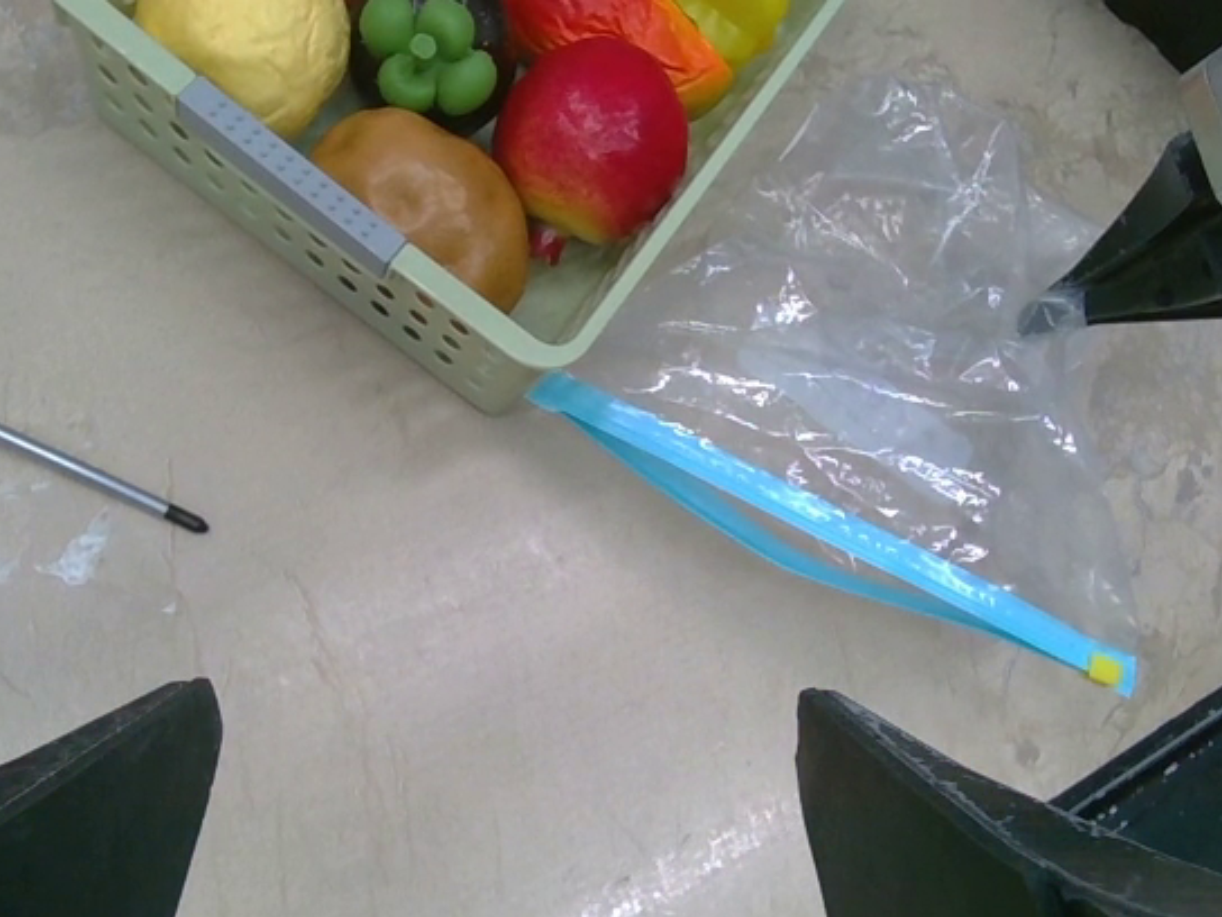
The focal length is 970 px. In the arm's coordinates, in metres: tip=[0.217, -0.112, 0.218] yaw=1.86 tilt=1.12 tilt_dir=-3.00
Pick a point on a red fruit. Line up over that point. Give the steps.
Red fruit: pixel (596, 133)
Going straight down, the gripper lands at: (354, 756)
Error right in the picture ≈ 0.065 m
Error up in the picture ≈ 0.219 m
Picture right, in the arm's axes = (cos(yaw), sin(yaw)) = (cos(1.86), sin(1.86)) = (-0.285, 0.958)
Picture up, in the arm's axes = (-sin(yaw), cos(yaw)) = (-0.958, -0.285)
Move = error right · picture right + error up · picture up = 0.065 · (-0.285, 0.958) + 0.219 · (-0.958, -0.285) = (-0.228, 0.000) m
Target = tip + move = (0.217, -0.112) + (-0.228, 0.000) = (-0.011, -0.112) m
Length of the move = √((-0.228)² + 0.000²) = 0.228 m
Lined up to begin with (within 0.02 m)? 0.228 ≥ 0.02, so no
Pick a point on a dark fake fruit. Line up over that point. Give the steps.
Dark fake fruit: pixel (430, 57)
Going straight down, the gripper lands at: (354, 756)
Error right in the picture ≈ 0.003 m
Error up in the picture ≈ 0.236 m
Picture right, in the arm's axes = (cos(yaw), sin(yaw)) = (cos(1.86), sin(1.86)) = (-0.285, 0.958)
Picture up, in the arm's axes = (-sin(yaw), cos(yaw)) = (-0.958, -0.285)
Move = error right · picture right + error up · picture up = 0.003 · (-0.285, 0.958) + 0.236 · (-0.958, -0.285) = (-0.227, -0.064) m
Target = tip + move = (0.217, -0.112) + (-0.227, -0.064) = (-0.010, -0.176) m
Length of the move = √((-0.227)² + (-0.064)²) = 0.236 m
Lined up to begin with (within 0.02 m)? 0.236 ≥ 0.02, so no
